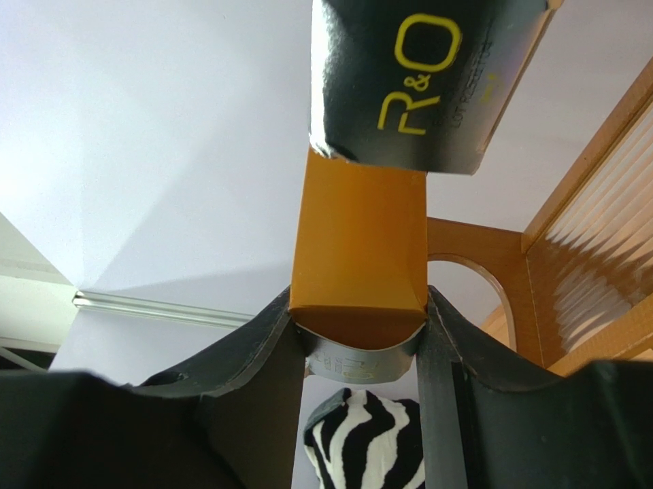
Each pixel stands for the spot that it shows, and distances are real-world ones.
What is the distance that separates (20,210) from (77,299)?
0.34 metres

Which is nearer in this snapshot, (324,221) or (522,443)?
(522,443)

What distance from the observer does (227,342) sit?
9.6 centimetres

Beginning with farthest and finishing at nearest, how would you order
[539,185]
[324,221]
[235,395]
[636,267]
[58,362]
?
[58,362], [539,185], [636,267], [324,221], [235,395]

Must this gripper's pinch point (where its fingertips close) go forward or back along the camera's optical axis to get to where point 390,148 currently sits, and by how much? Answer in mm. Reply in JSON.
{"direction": "back", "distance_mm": 53}

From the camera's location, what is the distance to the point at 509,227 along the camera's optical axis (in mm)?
619

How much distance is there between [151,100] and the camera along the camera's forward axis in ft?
1.76

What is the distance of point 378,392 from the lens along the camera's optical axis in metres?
0.98

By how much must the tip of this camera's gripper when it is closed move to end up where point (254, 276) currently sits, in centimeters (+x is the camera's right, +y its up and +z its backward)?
(-15.3, -4.8, -73.8)

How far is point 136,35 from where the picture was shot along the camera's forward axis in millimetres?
463

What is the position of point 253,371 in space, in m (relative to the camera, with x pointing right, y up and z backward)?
(-0.013, -0.022, -0.079)

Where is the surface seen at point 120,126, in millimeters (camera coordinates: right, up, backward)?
(-265, 152, -584)

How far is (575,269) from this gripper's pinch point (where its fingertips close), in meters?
0.21

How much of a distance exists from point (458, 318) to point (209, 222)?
0.68 m

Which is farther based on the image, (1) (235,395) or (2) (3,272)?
(2) (3,272)

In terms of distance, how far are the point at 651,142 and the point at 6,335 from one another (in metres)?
2.27

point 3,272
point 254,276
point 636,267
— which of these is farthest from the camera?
point 3,272

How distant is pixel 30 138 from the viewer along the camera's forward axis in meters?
0.63

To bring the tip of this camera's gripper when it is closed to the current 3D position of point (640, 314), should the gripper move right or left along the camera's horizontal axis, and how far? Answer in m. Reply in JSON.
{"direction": "right", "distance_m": 0.151}

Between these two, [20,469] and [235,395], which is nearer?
[20,469]

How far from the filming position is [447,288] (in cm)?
81.7

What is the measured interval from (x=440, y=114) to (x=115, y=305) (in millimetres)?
1131

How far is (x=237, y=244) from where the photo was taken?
788mm

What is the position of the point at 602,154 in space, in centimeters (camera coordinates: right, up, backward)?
(18.2, 5.9, -27.4)

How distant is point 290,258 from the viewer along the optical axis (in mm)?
802

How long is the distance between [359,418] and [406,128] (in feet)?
2.86

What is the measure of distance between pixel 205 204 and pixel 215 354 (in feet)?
2.10
